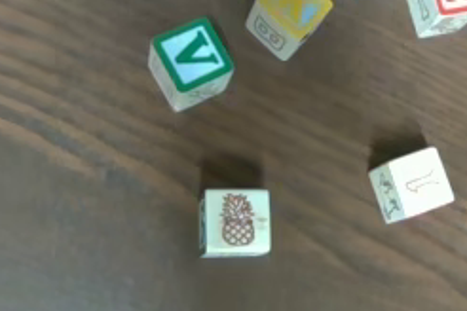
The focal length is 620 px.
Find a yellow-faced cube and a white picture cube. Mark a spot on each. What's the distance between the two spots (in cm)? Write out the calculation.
Yellow-faced cube: pixel (291, 6), depth ≈ 31.0 cm
White picture cube: pixel (409, 182), depth ≈ 31.5 cm
Gap in the image plane ≈ 10.7 cm
Depth gap = 31.5 - 31.0 = 0.5 cm
Total distance = sqrt(gap in the image plane^2 + depth gap^2) = sqrt(10.7^2 + 0.5^2) = 10.7 cm
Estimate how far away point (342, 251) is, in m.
0.331
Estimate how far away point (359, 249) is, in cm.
33.4
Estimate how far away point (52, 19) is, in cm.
30.7
